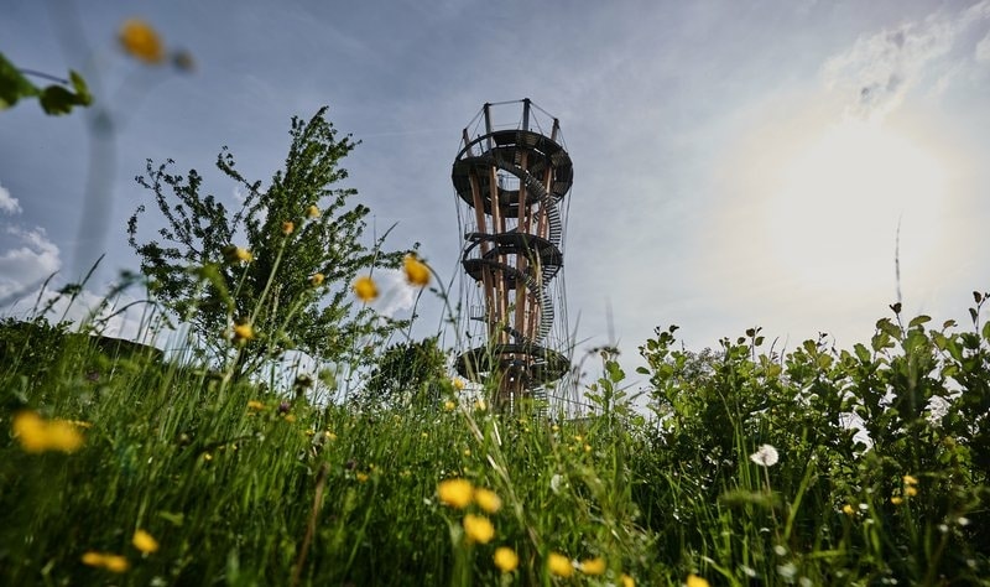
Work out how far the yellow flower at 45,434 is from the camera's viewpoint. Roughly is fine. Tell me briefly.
20 cm or so.
